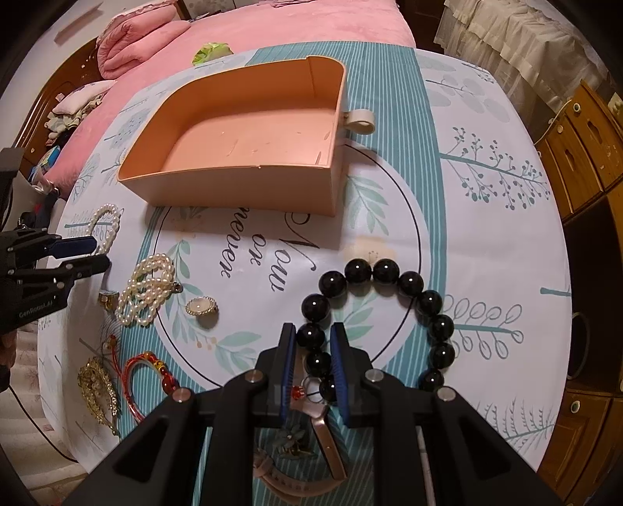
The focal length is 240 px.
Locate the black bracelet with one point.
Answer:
[389,315]

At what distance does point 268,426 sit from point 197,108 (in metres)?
0.273

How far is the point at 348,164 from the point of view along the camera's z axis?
6.21 inches

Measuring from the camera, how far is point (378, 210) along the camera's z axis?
0.145m

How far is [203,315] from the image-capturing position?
0.141 meters

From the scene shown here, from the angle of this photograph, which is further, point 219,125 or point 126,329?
point 219,125

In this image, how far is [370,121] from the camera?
0.131 m

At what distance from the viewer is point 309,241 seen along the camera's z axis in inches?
5.73

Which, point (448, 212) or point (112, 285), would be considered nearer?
point (448, 212)

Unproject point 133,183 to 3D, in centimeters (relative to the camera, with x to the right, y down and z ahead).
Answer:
(-13.5, -6.4, 13.4)

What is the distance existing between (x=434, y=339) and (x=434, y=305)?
19 mm

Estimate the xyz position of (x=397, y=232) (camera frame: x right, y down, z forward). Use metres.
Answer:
(0.053, -0.022, 0.140)

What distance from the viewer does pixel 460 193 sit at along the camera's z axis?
5.57 inches

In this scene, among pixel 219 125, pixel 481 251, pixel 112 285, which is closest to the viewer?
pixel 481 251

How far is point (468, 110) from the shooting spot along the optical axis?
163 mm

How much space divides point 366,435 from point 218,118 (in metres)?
0.290

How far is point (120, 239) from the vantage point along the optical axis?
6.78 inches

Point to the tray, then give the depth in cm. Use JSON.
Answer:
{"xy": [233, 191], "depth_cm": 13.6}

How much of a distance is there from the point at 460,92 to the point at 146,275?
0.360 m
